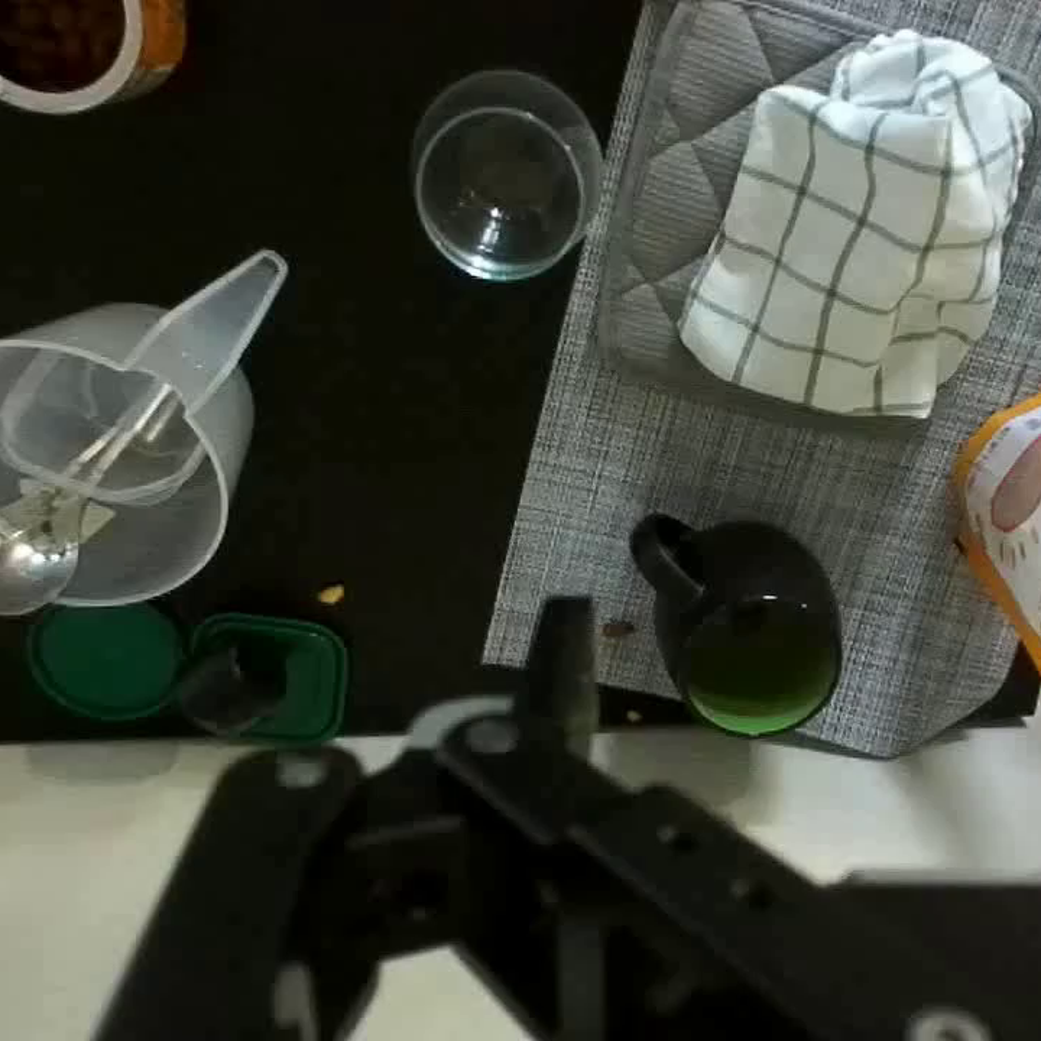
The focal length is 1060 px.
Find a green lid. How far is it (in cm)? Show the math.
Position in the image: (99, 648)
Edges: (31, 666), (180, 660)
Span in pixels = sqrt((180 - 31)**2 + (666 - 660)**2) = 149 px
True span ~ 8.6 cm
Distance = focal length * true span / span in pixels = 1060 * 8.6 / 149 = 61.2 cm
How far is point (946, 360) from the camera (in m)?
0.554
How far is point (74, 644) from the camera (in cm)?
62.8
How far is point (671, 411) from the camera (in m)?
0.604
